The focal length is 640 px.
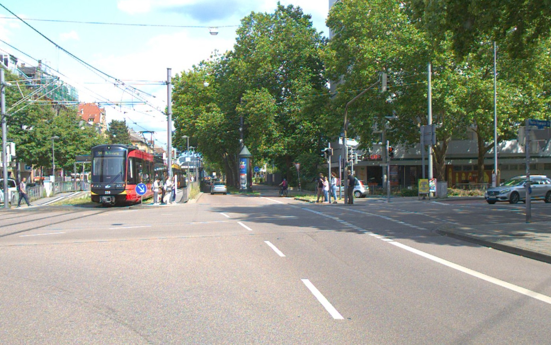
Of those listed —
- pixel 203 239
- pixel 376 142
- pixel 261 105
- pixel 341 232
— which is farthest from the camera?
pixel 261 105

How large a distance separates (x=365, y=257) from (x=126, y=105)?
95.0 feet

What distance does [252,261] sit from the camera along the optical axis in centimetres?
1274

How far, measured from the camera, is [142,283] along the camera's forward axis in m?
9.98

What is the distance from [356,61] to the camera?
54.2m

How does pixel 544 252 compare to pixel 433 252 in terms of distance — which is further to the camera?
pixel 433 252

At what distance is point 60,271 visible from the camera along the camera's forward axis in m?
10.9

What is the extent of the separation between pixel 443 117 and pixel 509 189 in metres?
24.0

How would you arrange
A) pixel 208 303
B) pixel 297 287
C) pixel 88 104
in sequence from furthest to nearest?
pixel 88 104 → pixel 297 287 → pixel 208 303

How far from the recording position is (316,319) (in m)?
7.48

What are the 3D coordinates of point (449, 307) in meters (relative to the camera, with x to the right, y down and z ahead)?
(2.20, 1.63, 8.20)

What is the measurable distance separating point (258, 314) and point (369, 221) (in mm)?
15695

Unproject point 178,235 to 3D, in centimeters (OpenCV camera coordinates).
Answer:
(-272, 167, 1779)

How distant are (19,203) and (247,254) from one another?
94.1 feet

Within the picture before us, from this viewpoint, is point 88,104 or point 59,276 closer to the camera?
point 59,276

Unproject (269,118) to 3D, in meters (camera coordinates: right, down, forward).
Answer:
(-0.73, -6.11, 76.24)

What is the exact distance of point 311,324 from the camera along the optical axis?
7.19 metres

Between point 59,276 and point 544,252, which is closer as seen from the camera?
point 59,276

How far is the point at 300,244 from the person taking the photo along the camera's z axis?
50.5 feet

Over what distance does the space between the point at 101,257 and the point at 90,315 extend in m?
5.63

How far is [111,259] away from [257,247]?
3.68 m

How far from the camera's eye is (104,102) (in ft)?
126

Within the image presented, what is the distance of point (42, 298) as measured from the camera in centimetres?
848
